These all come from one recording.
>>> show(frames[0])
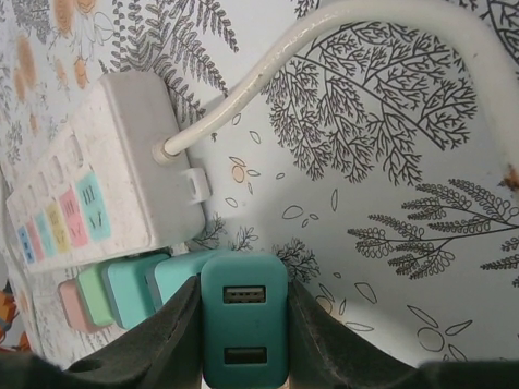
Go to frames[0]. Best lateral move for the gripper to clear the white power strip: right.
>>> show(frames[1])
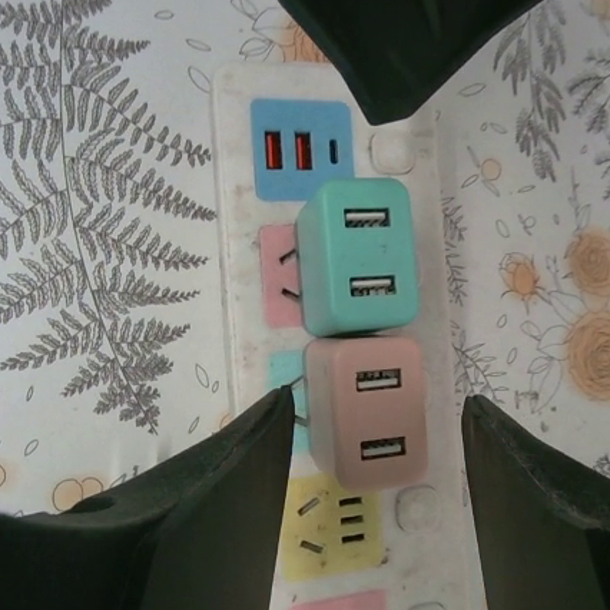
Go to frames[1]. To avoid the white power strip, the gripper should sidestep left.
